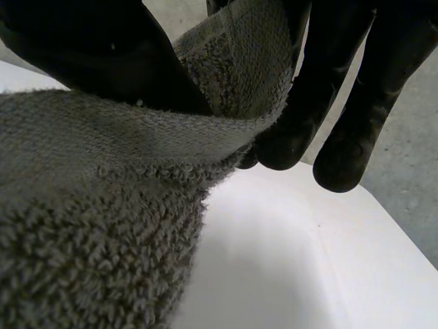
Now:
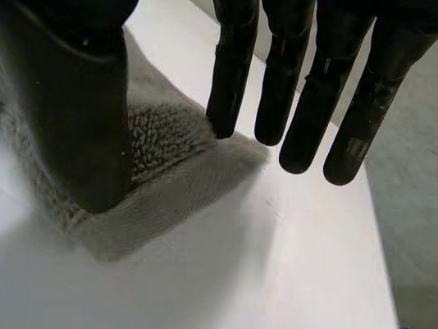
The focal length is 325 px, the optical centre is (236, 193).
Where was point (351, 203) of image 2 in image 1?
[402, 261]
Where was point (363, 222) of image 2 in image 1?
[431, 282]
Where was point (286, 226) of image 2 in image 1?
out of view
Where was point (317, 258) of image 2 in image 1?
out of view
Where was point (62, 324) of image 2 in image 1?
out of view
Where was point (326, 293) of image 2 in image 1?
out of view
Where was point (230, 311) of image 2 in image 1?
out of view
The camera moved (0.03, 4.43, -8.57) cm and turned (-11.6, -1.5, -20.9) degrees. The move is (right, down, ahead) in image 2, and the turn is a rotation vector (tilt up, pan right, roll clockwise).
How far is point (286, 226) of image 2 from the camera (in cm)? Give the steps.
Same point in image 1: out of view, so can't triangulate
Depth ≈ 25.6 cm
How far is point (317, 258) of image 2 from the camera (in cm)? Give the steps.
Same point in image 1: out of view, so can't triangulate
Depth ≈ 25.6 cm
